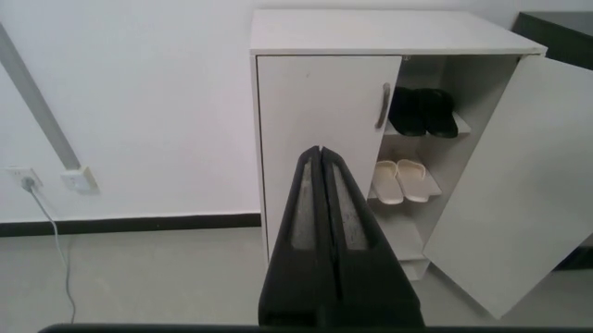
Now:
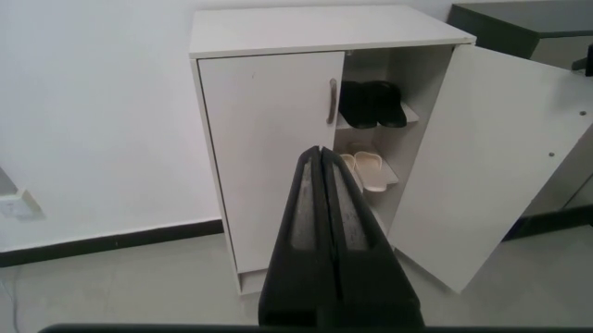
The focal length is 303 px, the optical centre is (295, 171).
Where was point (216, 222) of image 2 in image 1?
[254, 215]
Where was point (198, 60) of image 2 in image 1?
[258, 57]
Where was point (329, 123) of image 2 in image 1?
[377, 128]
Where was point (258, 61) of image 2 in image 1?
[315, 61]
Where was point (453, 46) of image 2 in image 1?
[519, 57]
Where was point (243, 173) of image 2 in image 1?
[286, 170]
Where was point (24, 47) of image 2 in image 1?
[100, 37]
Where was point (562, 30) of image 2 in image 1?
out of view
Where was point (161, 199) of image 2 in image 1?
[203, 187]
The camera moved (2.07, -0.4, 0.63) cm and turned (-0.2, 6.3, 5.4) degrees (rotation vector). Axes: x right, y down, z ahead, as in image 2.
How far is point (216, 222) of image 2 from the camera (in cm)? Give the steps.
Same point in image 1: (254, 215)
Lens distortion: small
With the camera's turn undone = (254, 215) rotated by (0.2, -6.3, -5.4) degrees = (224, 220)
Shift in x = 224 − 216 = 8 px, too small to triangulate
Depth ≈ 113.6 cm
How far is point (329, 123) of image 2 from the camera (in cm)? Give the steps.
Same point in image 1: (377, 128)
Lens distortion: small
With the camera's turn undone = (377, 128) rotated by (0.2, -6.3, -5.4) degrees = (338, 122)
Shift in x = 338 − 329 = 9 px, too small to triangulate
Depth ≈ 61.7 cm
